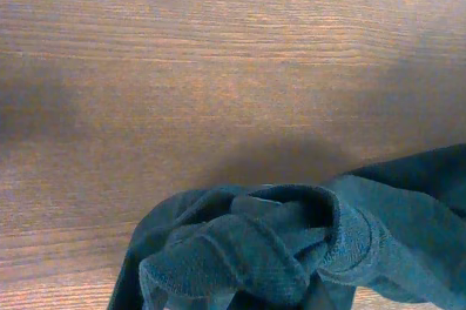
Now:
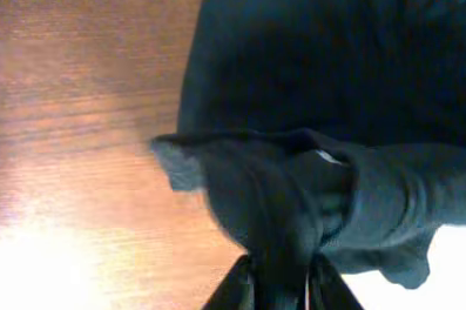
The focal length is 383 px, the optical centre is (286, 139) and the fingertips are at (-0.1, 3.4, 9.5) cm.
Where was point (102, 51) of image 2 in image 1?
[57, 194]
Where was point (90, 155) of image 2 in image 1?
[20, 285]
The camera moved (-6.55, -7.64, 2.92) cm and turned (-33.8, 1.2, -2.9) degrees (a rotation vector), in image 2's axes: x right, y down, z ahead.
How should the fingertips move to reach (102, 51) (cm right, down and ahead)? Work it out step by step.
Match in image 1: (57, 194)
Lens distortion: small
With the camera's turn undone = (57, 194) rotated by (33.8, -1.2, 2.9) degrees = (24, -60)
Disparity in y = -60 - 51 = -111 px
Pixels from centre = -60 - 139 = -199 px
Depth = (focal length * move down - pixels from centre * move ahead) / disparity = (383 * (-7.64) - (-199) * 2.92) / (-111) = (-2926.12 - (-581.08)) / (-111) = -2345.04 / (-111) = 21.1 cm
Right of the camera = (x - centre x) * depth / focal length = (102 - 286) * 21.1 / 383 = -10.1 cm
Down from the camera = (y - centre y) * depth / focal length = (51 - 139) * 21.1 / 383 = -4.8 cm
Offset = (right, down, depth) - fingertips = (-10.1, -4.8, 21.1) - (-0.1, 3.4, 9.5) = (-10.0, -8.2, 11.6) cm
If I closed now, would that point be between the fingertips? no
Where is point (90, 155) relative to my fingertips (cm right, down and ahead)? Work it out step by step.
Match in image 1: (20, 285)
Lens distortion: small
With the camera's turn undone = (20, 285) rotated by (33.8, -1.2, 2.9) degrees = (16, 38)
Disparity in y = 38 - 155 = -117 px
Pixels from centre = 38 - 139 = -101 px
Depth = (focal length * move down - pixels from centre * move ahead) / disparity = (383 * (-7.64) - (-101) * 2.92) / (-117) = (-2926.12 - (-294.92)) / (-117) = -2631.2 / (-117) = 22.5 cm
Right of the camera = (x - centre x) * depth / focal length = (90 - 286) * 22.5 / 383 = -11.5 cm
Down from the camera = (y - centre y) * depth / focal length = (155 - 139) * 22.5 / 383 = 0.9 cm
Offset = (right, down, depth) - fingertips = (-11.5, 0.9, 22.5) - (-0.1, 3.4, 9.5) = (-11.4, -2.5, 13.0) cm
If I closed now, would that point be between the fingertips? no
